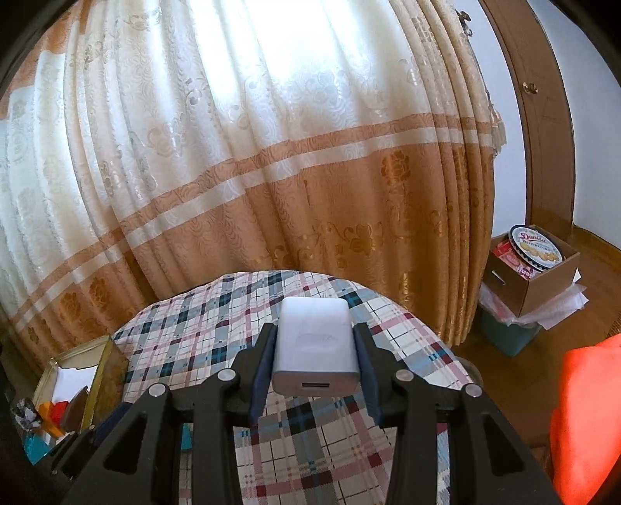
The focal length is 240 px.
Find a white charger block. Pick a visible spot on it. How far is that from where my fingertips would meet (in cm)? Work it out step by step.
Where the fingertips would meet: at (315, 333), depth ≈ 12.9 cm
White charger block: at (315, 358), depth ≈ 9.9 cm
Ahead = object depth − fingertip depth = 9.9 − 12.9 = -3.0 cm
Right of the fingertips ≈ 0.0 cm
Down from the fingertips ≈ 0.3 cm
Straight-line distance = √(ahead² + right² + down²) = √((-3.0)² + 0.0² + 0.3²) = 3.0 cm
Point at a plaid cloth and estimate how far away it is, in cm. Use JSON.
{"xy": [311, 449], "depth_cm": 13.3}
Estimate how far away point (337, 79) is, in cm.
37.4
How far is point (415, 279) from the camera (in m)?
0.650
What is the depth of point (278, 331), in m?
0.114
